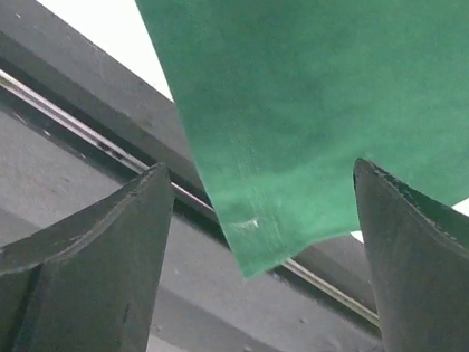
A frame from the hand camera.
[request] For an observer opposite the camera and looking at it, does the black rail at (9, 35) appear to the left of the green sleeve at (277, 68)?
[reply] no
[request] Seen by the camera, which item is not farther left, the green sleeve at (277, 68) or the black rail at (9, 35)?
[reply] the green sleeve
